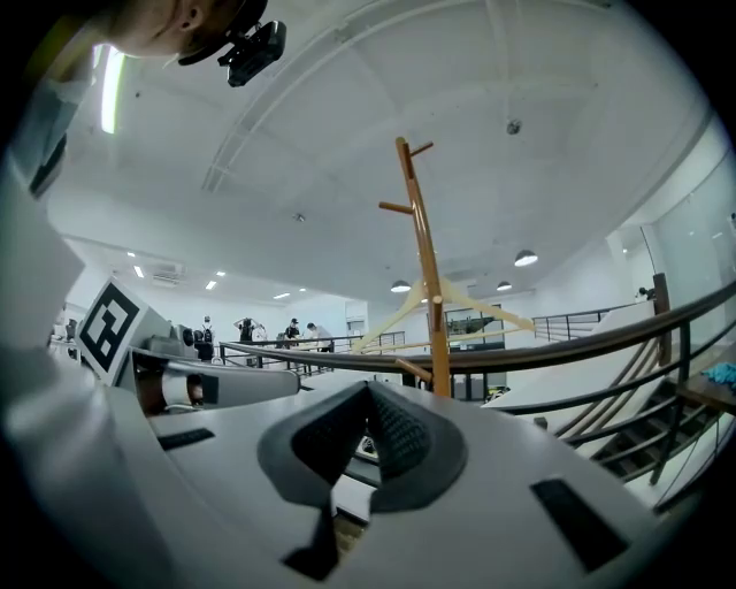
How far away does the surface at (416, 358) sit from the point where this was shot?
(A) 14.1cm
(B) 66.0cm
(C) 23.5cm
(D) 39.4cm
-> B
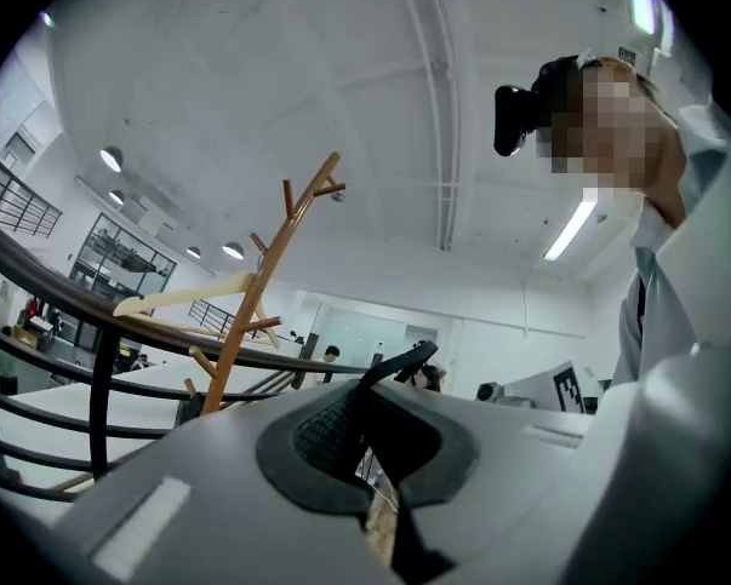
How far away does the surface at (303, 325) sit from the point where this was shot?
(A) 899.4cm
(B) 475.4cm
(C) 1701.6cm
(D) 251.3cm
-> B
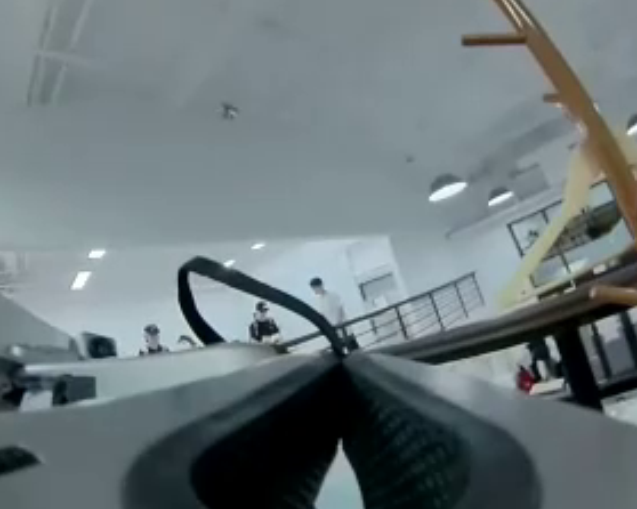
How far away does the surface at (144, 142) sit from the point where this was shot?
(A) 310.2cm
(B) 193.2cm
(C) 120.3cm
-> A
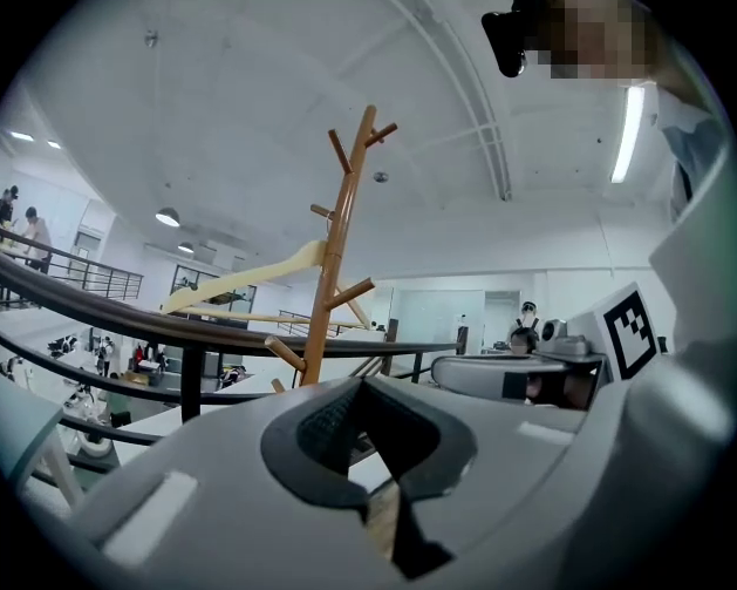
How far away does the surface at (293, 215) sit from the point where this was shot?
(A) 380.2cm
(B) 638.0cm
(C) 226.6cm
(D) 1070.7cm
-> A
